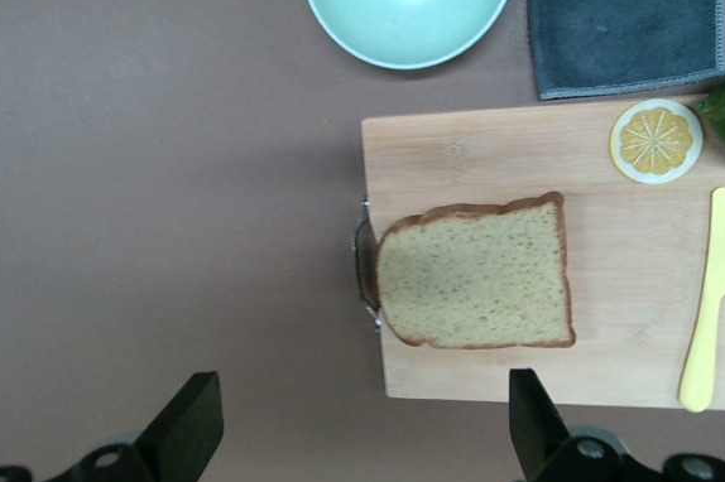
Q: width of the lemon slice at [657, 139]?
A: Probably around 5.8 cm.
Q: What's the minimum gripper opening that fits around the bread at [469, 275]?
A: Maybe 13.8 cm.
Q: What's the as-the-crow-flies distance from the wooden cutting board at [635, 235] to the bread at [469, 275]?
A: 12.4 cm or so.
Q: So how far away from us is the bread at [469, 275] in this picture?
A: Its depth is about 36.4 cm.
